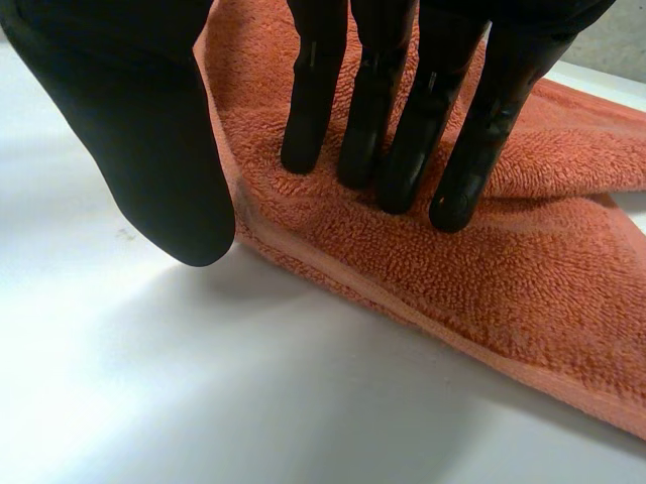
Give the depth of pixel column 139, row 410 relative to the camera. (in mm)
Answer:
About 92 mm
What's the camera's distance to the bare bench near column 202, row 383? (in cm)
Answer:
About 9.7 cm
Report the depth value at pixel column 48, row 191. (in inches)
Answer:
About 5.7 in
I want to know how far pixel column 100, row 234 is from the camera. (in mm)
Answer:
About 130 mm
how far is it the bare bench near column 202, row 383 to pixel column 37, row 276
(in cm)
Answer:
About 6.2 cm
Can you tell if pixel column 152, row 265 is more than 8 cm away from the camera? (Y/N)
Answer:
Y
